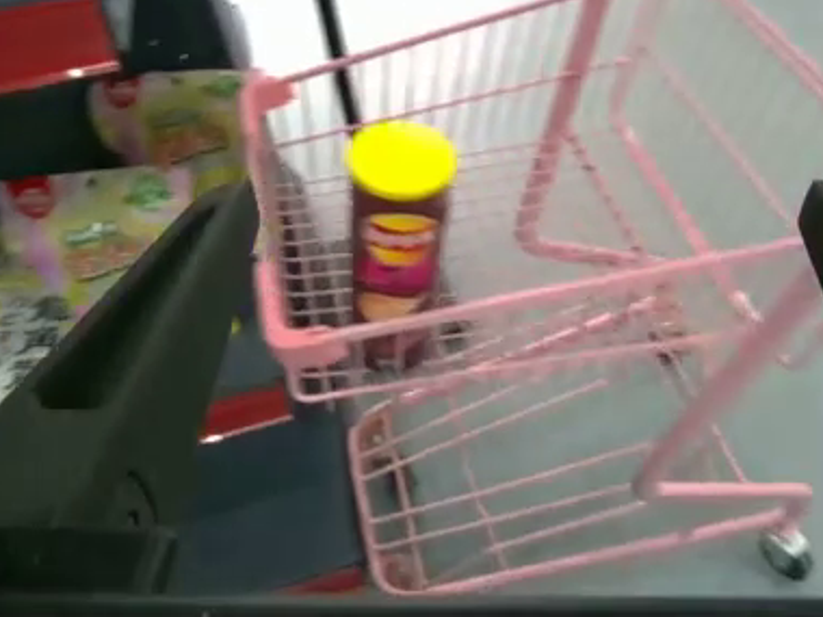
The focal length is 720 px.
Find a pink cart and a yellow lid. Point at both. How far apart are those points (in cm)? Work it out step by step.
Pink cart: pixel (607, 434), depth ≈ 117.7 cm
Yellow lid: pixel (399, 150), depth ≈ 46.7 cm
Offset in the image plane ≈ 47.1 cm
Depth offset = 117.7 - 46.7 = 71.0 cm
Total distance = sqrt(offset in the image plane^2 + depth offset^2) = sqrt(47.1^2 + 71.0^2) = 85.2 cm
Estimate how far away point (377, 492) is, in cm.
107.1
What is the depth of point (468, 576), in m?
1.003
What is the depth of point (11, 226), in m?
0.628
